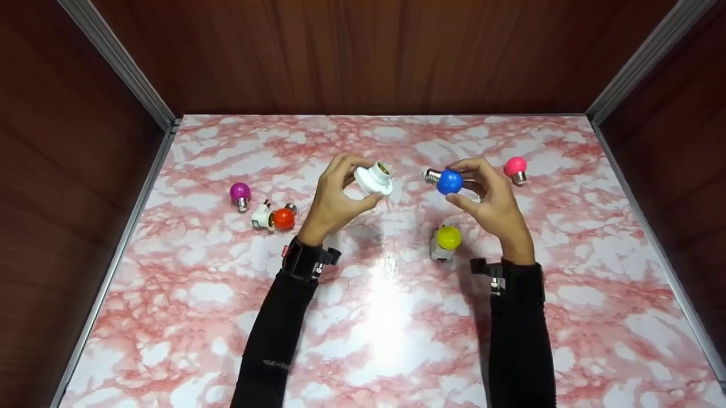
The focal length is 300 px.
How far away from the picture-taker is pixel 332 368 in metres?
0.518

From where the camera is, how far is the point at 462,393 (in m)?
0.498

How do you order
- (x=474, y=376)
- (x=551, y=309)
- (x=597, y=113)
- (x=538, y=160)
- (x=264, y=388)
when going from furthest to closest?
(x=597, y=113)
(x=538, y=160)
(x=551, y=309)
(x=474, y=376)
(x=264, y=388)

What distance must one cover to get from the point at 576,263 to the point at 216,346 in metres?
0.713

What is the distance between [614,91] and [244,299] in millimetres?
1005

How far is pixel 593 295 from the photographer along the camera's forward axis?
0.570 m

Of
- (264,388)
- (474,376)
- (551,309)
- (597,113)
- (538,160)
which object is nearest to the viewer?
(264,388)

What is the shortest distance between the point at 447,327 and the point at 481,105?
59.5 cm

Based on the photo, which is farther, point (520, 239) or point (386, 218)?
point (386, 218)

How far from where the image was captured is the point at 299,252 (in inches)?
17.64

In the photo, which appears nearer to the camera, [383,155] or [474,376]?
[474,376]

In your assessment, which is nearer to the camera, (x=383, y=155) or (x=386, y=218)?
(x=386, y=218)

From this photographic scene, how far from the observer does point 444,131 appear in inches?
30.87

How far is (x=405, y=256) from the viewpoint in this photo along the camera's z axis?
24.25 inches

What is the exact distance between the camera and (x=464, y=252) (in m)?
0.615

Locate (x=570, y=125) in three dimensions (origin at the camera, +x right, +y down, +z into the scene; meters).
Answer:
(0.561, -0.214, 0.786)

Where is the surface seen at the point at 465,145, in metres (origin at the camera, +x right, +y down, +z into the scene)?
(0.275, -0.156, 0.760)

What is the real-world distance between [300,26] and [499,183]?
0.526 m

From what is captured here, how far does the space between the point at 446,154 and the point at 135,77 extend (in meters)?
0.774

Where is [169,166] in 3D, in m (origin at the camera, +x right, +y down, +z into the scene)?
(-0.468, -0.099, 0.742)

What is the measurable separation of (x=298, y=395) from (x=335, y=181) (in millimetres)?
363

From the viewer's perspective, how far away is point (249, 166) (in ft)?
2.414

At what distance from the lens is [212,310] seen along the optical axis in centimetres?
57.1
